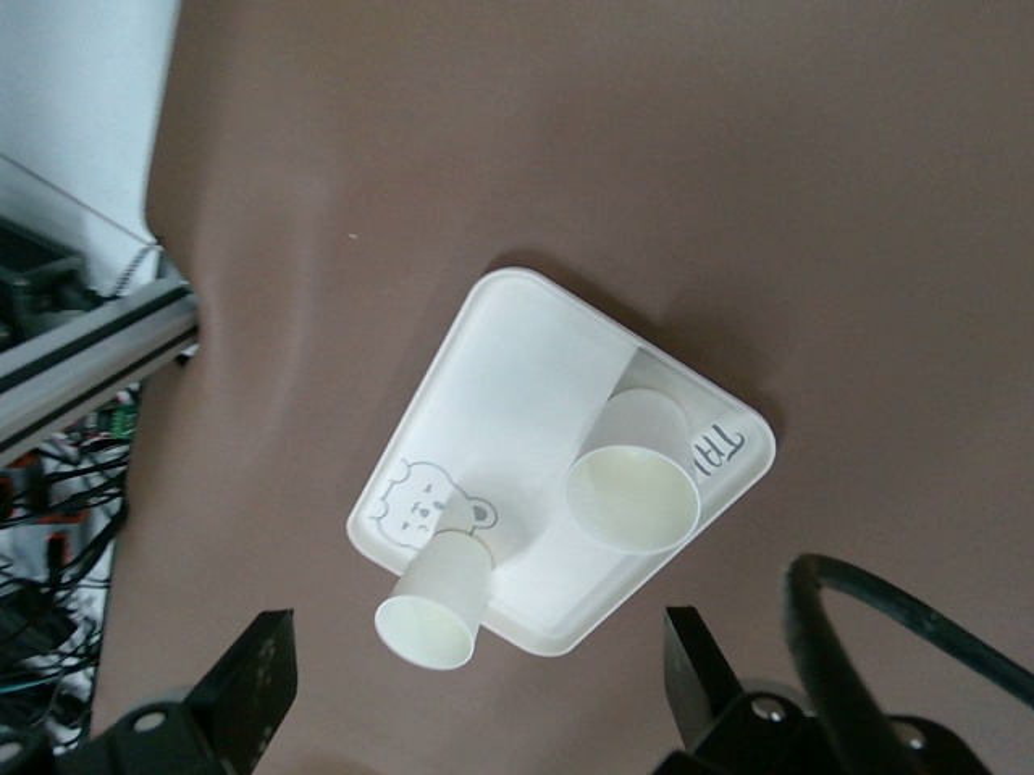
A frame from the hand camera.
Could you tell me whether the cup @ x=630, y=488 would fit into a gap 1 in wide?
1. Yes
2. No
2
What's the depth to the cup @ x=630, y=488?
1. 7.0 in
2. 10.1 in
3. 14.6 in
3
